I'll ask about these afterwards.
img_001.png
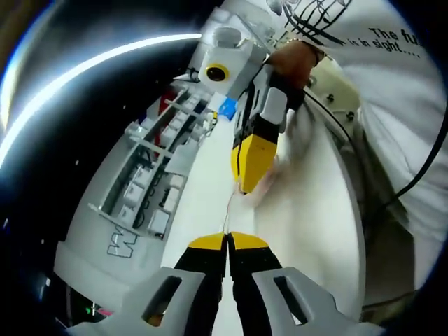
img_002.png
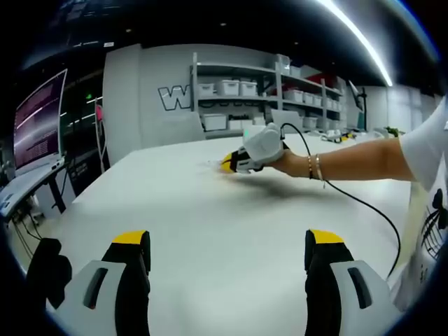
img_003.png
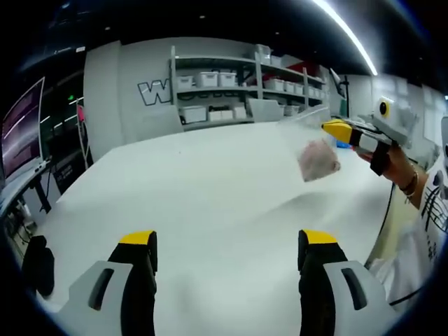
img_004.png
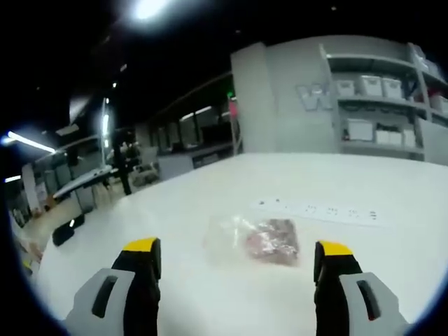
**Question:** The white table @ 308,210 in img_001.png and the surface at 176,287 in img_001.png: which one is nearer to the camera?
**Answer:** the surface at 176,287 in img_001.png

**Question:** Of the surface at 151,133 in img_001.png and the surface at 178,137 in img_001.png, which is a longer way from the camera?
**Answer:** the surface at 178,137 in img_001.png

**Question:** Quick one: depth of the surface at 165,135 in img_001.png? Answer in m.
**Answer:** 3.32 metres

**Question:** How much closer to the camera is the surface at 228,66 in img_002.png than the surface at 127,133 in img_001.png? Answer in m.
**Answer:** 0.67 metres

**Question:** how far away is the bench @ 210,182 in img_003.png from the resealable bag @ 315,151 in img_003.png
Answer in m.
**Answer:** 0.22 metres

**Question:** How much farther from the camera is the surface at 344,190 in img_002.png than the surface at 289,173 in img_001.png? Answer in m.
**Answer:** 0.12 metres

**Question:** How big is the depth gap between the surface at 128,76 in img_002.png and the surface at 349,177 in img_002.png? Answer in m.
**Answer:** 1.82 metres

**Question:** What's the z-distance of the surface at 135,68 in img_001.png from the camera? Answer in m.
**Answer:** 2.65 metres

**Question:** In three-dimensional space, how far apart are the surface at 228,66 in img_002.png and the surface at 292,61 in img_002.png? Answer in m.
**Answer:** 2.58 metres

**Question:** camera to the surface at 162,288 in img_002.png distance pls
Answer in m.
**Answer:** 0.12 metres

